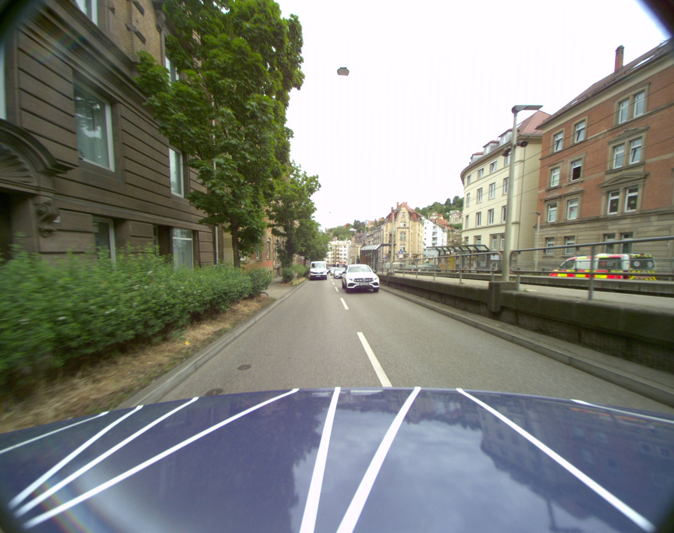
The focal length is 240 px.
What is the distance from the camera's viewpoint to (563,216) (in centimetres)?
2269

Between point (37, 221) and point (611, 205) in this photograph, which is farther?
point (611, 205)

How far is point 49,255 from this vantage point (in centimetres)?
490

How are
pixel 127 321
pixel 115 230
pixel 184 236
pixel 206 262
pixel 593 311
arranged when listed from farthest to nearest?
pixel 206 262
pixel 184 236
pixel 115 230
pixel 593 311
pixel 127 321

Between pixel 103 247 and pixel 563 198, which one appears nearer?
pixel 103 247

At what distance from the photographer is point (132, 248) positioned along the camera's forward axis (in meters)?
6.99

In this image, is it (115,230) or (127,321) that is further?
(115,230)

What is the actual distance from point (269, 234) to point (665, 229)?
30.3m

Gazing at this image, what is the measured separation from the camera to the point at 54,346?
7.01ft

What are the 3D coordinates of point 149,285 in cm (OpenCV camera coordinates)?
(-288, 24, 361)

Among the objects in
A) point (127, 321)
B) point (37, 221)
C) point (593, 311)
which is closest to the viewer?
point (127, 321)

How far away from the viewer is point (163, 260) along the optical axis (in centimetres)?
893

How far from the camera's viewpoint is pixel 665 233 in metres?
15.8

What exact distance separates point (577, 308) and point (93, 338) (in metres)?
6.58

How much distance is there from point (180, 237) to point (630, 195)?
30.2m

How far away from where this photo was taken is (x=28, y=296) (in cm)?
220

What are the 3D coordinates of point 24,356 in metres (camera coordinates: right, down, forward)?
(-2.44, 0.68, 1.85)

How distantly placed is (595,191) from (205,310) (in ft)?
97.4

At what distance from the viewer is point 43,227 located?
4745mm

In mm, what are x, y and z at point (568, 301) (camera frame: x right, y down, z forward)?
(4590, 640, 4728)

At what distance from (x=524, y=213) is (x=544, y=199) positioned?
370 centimetres

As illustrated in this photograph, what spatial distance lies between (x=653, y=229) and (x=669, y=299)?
13054 mm

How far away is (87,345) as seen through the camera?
2416mm
